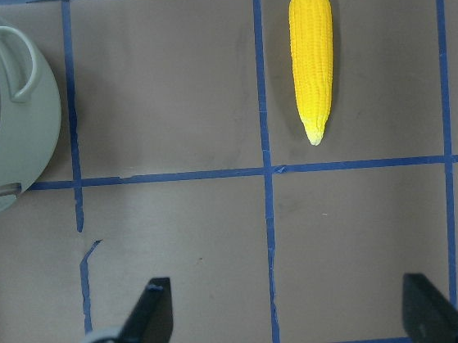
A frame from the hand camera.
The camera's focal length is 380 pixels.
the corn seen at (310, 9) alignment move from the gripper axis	right by 48 mm / up by 189 mm
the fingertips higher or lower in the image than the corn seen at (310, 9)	lower
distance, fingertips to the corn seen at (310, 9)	361 mm
